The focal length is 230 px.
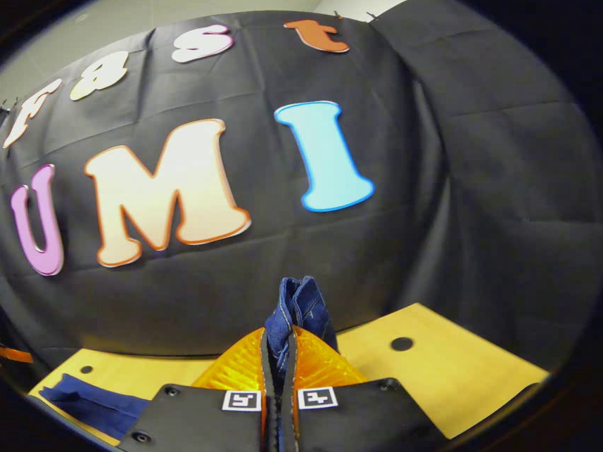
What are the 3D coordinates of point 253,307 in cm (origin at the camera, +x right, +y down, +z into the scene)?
(-10.2, 20.5, 45.7)

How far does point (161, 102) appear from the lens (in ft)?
1.264

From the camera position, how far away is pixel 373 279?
20.77 inches

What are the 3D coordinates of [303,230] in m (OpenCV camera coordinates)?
(0.005, 0.010, 0.471)

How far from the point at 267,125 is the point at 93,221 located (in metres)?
0.491

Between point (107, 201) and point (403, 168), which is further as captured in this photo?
point (403, 168)

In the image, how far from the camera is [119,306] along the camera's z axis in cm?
38.0

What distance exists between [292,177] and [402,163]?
29.8cm

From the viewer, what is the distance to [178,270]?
0.412m

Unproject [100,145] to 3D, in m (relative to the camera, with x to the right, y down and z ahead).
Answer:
(-0.487, -0.233, 0.348)

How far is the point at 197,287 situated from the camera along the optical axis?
1.392 ft

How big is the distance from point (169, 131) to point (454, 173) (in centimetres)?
71.3

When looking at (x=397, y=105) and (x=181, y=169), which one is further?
(x=397, y=105)

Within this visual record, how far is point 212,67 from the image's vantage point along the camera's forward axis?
1.330ft

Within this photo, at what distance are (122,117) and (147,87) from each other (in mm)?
113

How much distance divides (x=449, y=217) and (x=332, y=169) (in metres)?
0.376

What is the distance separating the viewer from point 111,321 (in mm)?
375

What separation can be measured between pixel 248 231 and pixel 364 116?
430 millimetres

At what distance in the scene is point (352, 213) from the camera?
495 millimetres

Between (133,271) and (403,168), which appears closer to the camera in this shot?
(133,271)

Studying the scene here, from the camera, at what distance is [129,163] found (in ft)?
1.228
